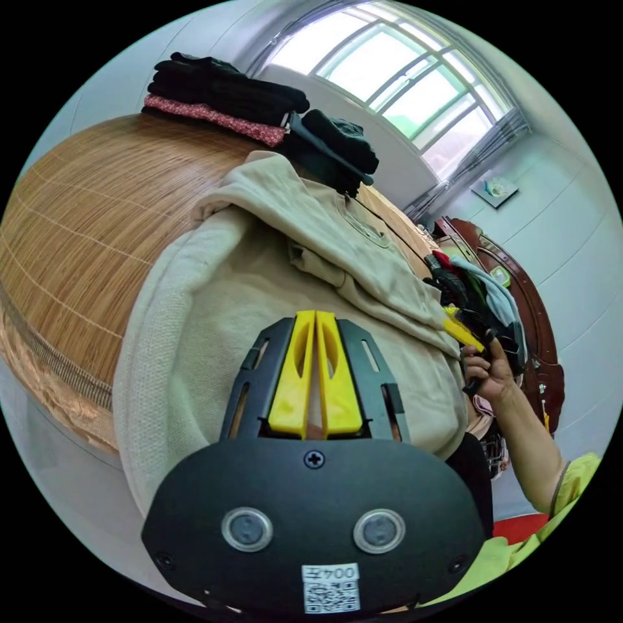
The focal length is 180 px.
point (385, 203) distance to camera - 49.3 inches.
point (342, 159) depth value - 19.8 inches.
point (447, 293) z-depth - 28.6 inches.
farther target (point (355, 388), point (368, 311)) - Point (368, 311).
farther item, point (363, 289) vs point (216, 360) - Point (363, 289).
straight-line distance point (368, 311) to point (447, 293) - 28.5 inches.
